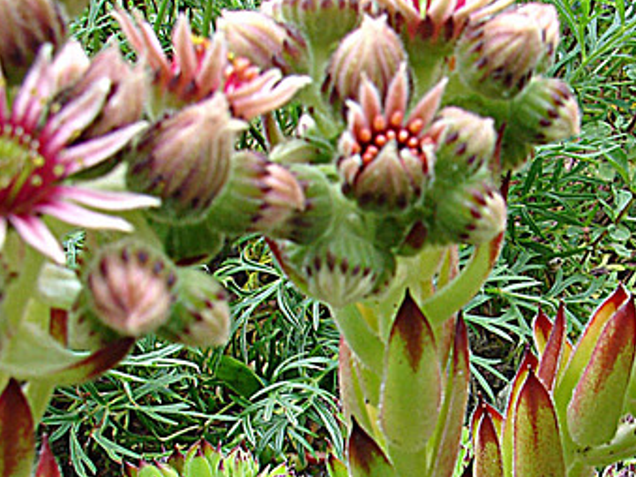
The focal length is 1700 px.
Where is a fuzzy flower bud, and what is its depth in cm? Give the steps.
Pixel: (186, 156)
Opposite edges: (158, 196), (226, 98)
Size in pixels = √((226 − 158)² + (196 − 98)²) = 119 px
True size ≈ 1.7 cm
Distance = focal length × true size ÷ size in pixels = 1700 × 1.7 ÷ 119 = 24.3 cm
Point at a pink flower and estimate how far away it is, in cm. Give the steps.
Pixel: (207, 70)
Opposite edges: (121, 27), (287, 102)
Size in pixels = √((287 − 121)² + (102 − 27)²) = 182 px
True size ≈ 2.8 cm
Distance = focal length × true size ÷ size in pixels = 1700 × 2.8 ÷ 182 = 26.2 cm
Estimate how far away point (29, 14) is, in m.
0.247
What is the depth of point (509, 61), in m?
0.283
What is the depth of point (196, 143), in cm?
24.9
